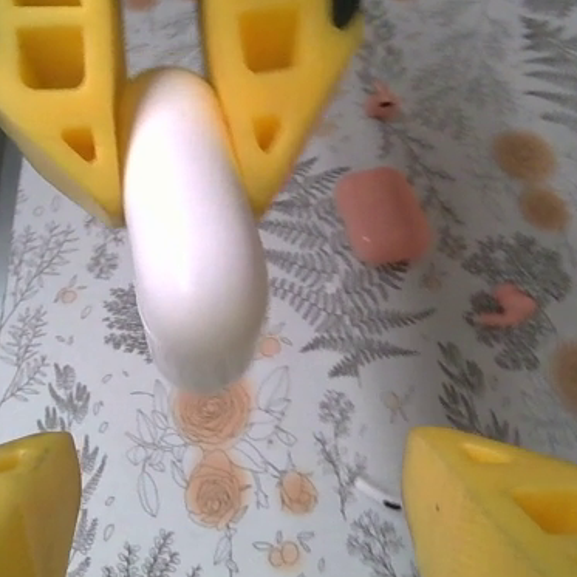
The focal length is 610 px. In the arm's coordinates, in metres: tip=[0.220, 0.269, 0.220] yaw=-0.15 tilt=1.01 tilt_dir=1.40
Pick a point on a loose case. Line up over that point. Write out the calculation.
Loose case: pixel (384, 214)
Going straight down, the gripper lands at: (229, 558)
Error right in the picture ≈ 0.090 m
Error up in the picture ≈ 0.167 m
Picture right, in the arm's axes = (cos(yaw), sin(yaw)) = (cos(-0.15), sin(-0.15)) = (0.989, -0.149)
Picture up, in the arm's axes = (-sin(yaw), cos(yaw)) = (0.149, 0.989)
Move = error right × picture right + error up × picture up = 0.090 × (0.989, -0.149) + 0.167 × (0.149, 0.989) = (0.114, 0.152) m
Target = tip + move = (0.220, 0.269) + (0.114, 0.152) = (0.334, 0.421) m
Length of the move = √(0.114² + 0.152²) = 0.190 m
Lined up before moving (within 0.02 m)? 0.190 ≥ 0.02, so no
